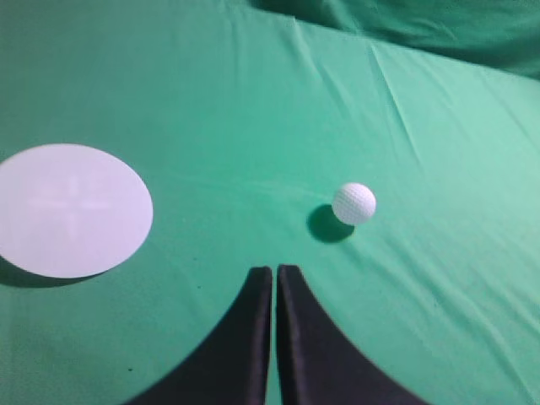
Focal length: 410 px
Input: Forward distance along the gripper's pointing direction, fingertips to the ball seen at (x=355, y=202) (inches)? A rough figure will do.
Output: 10 in or so.
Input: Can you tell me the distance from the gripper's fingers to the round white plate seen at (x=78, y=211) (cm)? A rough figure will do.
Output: About 25 cm straight-line.
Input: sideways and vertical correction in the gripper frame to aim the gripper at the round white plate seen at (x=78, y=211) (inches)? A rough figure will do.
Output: Go 6 in to the left and 2 in down.
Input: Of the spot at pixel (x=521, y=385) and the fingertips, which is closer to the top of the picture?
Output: The fingertips are closer to the top edge than the spot at pixel (x=521, y=385).
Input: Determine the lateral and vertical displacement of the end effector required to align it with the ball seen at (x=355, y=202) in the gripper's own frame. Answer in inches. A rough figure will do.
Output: To center the ball seen at (x=355, y=202) on the tool axis, the gripper moves 3 in to the right and 3 in down.
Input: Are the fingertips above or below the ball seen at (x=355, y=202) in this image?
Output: The fingertips appear below the ball seen at (x=355, y=202) in the image.
